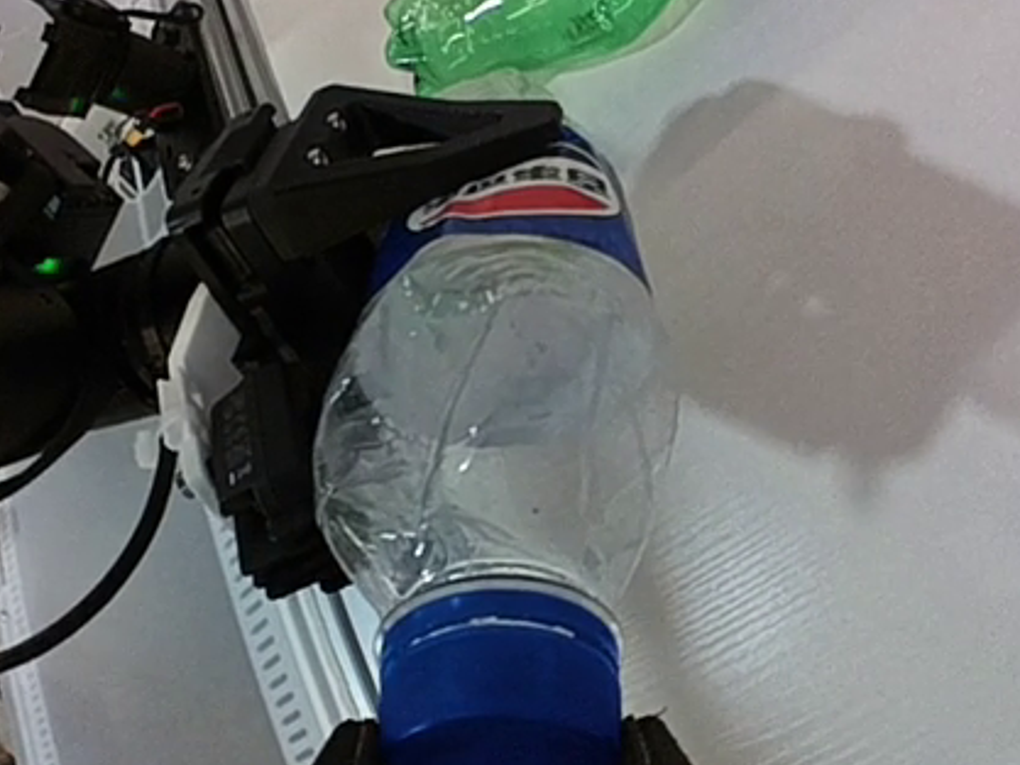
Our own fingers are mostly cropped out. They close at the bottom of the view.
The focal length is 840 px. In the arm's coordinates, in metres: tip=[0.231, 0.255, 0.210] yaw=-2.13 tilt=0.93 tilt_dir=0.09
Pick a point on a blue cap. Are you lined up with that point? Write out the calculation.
Blue cap: pixel (497, 675)
Spot straight below the gripper: (498, 759)
Offset right in the picture: about 0.007 m
Offset up in the picture: about 0.013 m
Picture right, in the arm's axes = (cos(yaw), sin(yaw)) = (cos(-2.13), sin(-2.13)) = (-0.531, -0.848)
Picture up, in the arm's axes = (-sin(yaw), cos(yaw)) = (0.848, -0.531)
Move = offset right * picture right + offset up * picture up = 0.007 * (-0.531, -0.848) + 0.013 * (0.848, -0.531) = (0.007, -0.013) m
Target = tip + move = (0.231, 0.255) + (0.007, -0.013) = (0.238, 0.242) m
Length of the move = sqrt(0.007^2 + (-0.013)^2) = 0.015 m
Lined up (within 0.02 m)? 0.015 < 0.02, so yes
